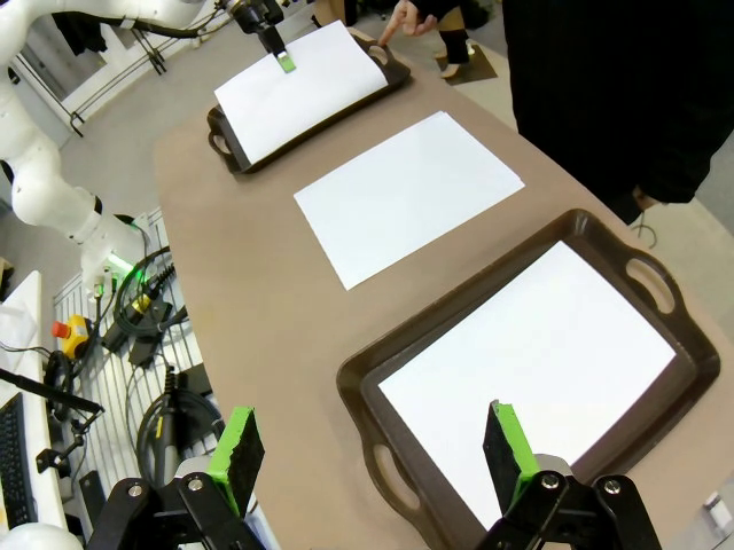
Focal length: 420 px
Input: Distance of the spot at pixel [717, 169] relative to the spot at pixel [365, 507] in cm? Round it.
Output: approximately 202 centimetres
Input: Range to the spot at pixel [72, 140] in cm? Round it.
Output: approximately 310 centimetres
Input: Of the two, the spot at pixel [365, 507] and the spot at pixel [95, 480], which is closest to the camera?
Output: the spot at pixel [365, 507]
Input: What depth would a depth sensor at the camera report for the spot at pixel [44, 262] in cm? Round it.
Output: approximately 226 centimetres
